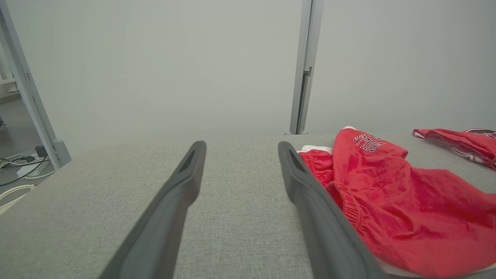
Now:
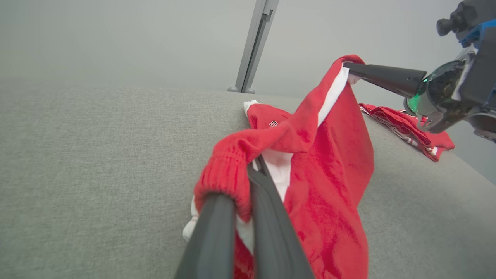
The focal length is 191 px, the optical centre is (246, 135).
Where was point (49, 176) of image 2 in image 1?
hidden
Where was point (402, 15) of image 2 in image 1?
[446, 38]
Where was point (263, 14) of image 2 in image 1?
[304, 71]
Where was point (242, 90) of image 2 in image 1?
[297, 132]
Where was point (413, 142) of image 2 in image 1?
[476, 158]
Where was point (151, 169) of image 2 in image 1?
[230, 184]
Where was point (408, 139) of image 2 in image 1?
[470, 157]
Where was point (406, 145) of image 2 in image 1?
[469, 163]
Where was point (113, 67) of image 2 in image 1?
[199, 129]
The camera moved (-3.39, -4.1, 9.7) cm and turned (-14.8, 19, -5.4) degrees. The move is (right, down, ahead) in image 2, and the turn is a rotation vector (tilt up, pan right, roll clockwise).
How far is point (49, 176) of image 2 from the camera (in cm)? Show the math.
Match in image 1: hidden, so can't triangulate
Estimated depth ≈ 16.3 cm
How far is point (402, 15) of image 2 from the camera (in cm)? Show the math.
Match in image 1: (446, 38)
Lens distortion: too large to triangulate
Estimated depth ≈ 68.0 cm
